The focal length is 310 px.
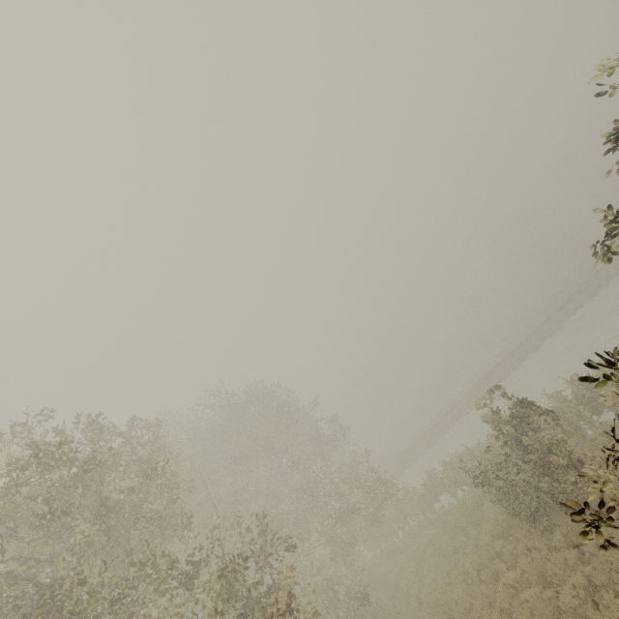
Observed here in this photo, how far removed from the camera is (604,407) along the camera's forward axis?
1361 cm

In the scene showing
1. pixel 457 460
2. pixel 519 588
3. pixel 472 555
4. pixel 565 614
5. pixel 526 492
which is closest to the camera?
pixel 565 614

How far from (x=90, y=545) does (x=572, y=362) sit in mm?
31588

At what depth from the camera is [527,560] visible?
10.1 metres

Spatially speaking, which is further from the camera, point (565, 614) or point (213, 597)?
point (565, 614)

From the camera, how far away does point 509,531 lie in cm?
1230

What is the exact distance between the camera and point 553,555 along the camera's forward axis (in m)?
9.54

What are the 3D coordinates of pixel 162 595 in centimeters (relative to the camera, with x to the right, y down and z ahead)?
(-310, 601, 651)

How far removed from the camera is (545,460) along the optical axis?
1002cm

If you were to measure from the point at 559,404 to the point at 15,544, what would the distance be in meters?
21.4

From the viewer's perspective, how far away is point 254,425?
21859mm

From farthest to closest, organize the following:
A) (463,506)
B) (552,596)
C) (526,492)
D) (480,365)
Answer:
(480,365), (463,506), (526,492), (552,596)

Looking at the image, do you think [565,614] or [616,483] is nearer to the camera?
[565,614]

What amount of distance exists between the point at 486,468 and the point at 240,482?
47.1 feet

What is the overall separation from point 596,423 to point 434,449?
84.8ft

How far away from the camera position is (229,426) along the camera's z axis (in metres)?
20.1

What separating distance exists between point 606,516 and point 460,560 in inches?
566

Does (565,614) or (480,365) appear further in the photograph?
(480,365)
